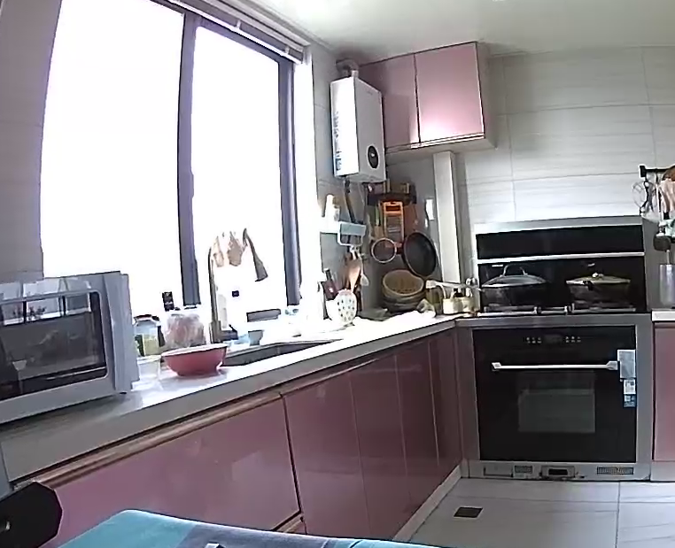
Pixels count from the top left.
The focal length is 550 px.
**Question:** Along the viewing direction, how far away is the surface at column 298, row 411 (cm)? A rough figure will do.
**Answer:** The range from the camera to the surface at column 298, row 411 is 133 cm.

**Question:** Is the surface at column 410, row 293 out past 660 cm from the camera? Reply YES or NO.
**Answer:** NO

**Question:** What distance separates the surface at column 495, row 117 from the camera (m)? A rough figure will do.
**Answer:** Measured from the camera, the surface at column 495, row 117 is 2.93 m away.

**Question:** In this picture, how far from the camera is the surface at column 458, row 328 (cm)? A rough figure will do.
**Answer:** The surface at column 458, row 328 is at a depth of 246 cm.

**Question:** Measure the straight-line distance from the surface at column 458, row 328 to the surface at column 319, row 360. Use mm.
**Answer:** The straight-line distance between the surface at column 458, row 328 and the surface at column 319, row 360 is 1191 mm.

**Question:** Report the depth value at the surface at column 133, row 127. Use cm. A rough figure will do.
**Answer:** Looking through the camera, the surface at column 133, row 127 is about 179 cm away.

